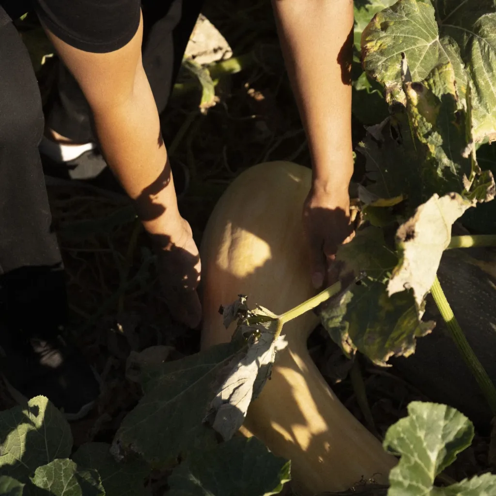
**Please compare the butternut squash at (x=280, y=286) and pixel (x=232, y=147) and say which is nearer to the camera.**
butternut squash at (x=280, y=286)

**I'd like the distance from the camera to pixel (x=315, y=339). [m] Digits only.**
1.61

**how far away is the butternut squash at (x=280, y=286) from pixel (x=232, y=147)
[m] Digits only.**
0.53

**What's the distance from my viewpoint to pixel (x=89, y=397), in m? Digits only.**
1.59

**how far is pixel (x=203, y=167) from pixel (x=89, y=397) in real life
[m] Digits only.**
0.52

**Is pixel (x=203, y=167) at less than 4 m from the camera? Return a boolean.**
True

